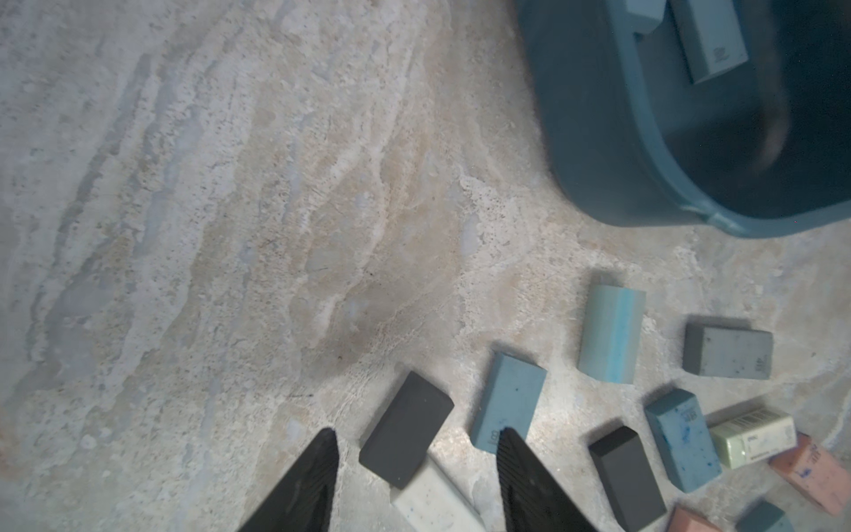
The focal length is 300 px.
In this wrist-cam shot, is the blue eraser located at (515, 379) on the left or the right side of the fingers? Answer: right
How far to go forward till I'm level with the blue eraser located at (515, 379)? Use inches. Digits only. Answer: 1.7
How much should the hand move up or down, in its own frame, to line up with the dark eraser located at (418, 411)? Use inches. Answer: down by 1.2
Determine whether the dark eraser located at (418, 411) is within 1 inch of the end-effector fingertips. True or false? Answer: false
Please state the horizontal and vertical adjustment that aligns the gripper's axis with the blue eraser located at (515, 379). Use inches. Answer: right by 1.8; down by 0.8
